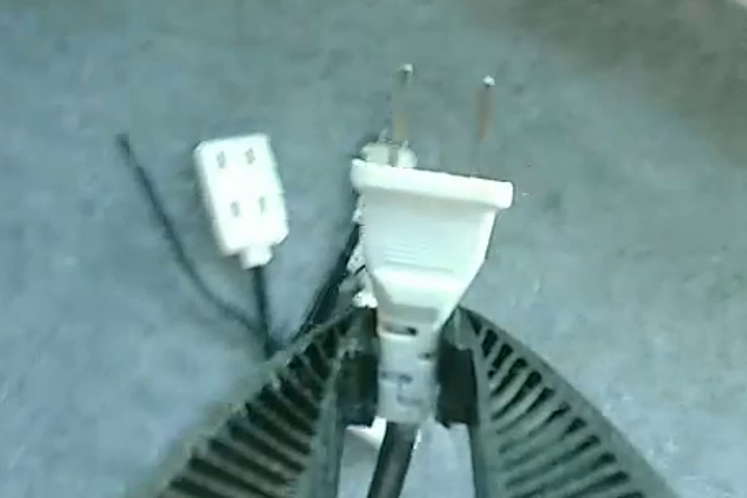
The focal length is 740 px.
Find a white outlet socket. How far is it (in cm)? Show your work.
Pixel: (241, 194)
Edge pixels: (227, 138), (262, 266)
Size in the image = sqrt((262 - 227)**2 + (266 - 138)**2) = 133 px
Actual size ~ 5.8 cm
Depth = focal length * actual size / size in the image = 740 * 5.8 / 133 = 32.3 cm
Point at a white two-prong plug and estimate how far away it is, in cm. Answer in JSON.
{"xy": [425, 218], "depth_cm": 11.4}
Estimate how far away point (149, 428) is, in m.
0.303
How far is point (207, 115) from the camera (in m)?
0.339
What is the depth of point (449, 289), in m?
0.116
